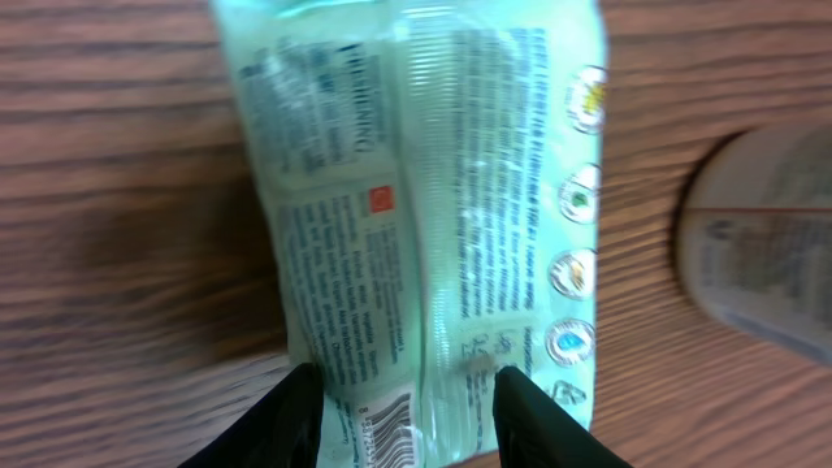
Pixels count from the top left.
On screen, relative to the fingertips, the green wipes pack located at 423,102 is higher.
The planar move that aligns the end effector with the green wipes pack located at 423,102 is 0 centimeters to the right and 6 centimeters up.
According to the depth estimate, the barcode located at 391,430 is 10 centimeters from the camera.
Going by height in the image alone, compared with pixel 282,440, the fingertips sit higher.
